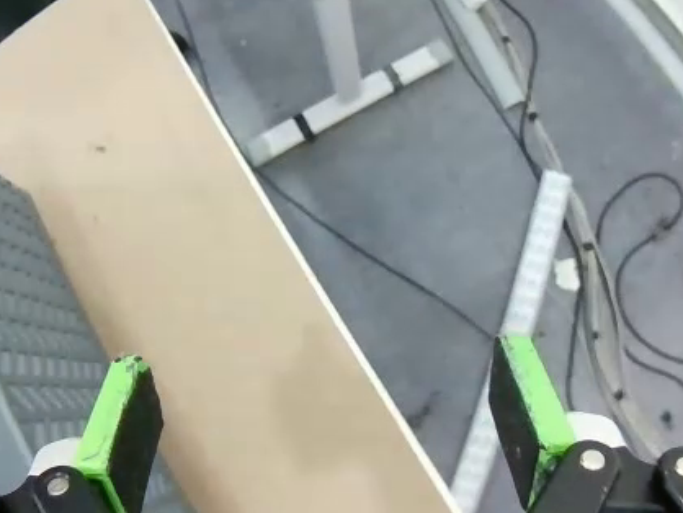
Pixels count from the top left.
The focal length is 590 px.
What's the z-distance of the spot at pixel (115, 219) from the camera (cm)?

33.9

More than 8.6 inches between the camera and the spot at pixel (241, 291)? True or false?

True.

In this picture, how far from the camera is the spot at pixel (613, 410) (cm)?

108.7

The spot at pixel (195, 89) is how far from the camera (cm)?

35.0

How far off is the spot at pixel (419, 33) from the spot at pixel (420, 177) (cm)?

36.2

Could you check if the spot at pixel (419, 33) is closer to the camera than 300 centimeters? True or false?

True.

